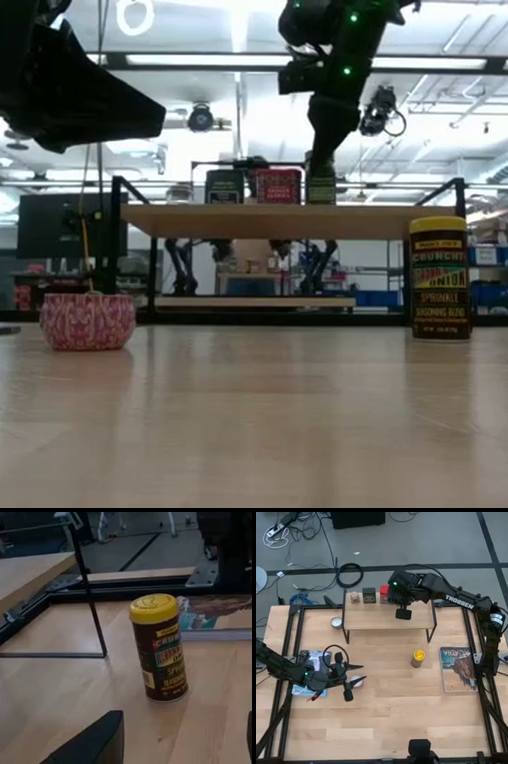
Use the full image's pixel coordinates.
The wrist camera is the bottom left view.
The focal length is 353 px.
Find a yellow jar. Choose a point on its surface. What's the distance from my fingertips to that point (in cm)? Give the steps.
Where the fingertips would meet: at (187, 729), depth: about 11.0 cm
Yellow jar: at (160, 646), depth: about 35.4 cm
Ahead = object depth - fingertip depth = 35.4 - 11.0 = 24.4 cm
Right of the fingertips: about -0.5 cm
Down from the fingertips: about -4.1 cm
Total distance = sqrt(ahead^2 + right^2 + down^2) = sqrt(24.4^2 + (-0.5)^2 + (-4.1)^2) = 24.7 cm
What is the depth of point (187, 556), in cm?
334.6
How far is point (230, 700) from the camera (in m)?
0.373
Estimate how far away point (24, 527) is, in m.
3.075
